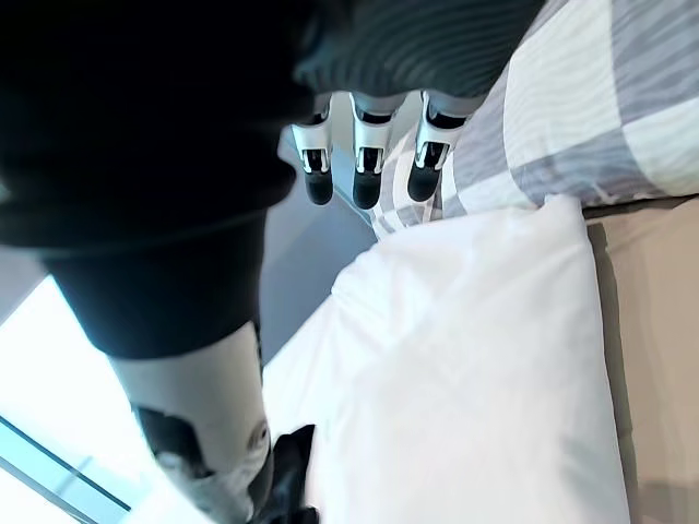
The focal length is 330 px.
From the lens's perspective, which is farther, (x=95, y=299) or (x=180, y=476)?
(x=180, y=476)

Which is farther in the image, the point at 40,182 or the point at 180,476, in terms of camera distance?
the point at 180,476

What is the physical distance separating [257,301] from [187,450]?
0.130 ft

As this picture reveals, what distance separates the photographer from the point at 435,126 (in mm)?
134

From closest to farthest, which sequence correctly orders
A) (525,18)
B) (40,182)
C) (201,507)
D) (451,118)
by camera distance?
(40,182)
(525,18)
(201,507)
(451,118)

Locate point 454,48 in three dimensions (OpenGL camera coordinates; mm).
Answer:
(24, 47, -68)

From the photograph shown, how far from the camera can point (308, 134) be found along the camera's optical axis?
5.49 inches

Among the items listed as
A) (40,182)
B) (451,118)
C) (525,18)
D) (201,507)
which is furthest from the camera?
(451,118)

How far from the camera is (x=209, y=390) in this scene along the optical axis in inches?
2.88

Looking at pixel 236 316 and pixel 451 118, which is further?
pixel 451 118

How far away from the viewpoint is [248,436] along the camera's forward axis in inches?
3.38

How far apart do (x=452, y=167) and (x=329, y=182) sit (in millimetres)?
352

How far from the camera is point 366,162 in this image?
7.07 inches

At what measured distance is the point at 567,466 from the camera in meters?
0.191

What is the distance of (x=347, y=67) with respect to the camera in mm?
66

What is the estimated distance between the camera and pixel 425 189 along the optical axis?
17.9cm

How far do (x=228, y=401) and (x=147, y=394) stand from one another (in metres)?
0.017

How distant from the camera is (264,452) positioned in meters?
0.094

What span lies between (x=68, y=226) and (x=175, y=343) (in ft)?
0.090

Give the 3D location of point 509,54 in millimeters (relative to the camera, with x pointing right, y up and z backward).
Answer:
(38, 50, -75)

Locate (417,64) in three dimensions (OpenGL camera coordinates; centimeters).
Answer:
(1.6, 4.5, -7.0)

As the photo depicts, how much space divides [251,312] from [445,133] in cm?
11.2
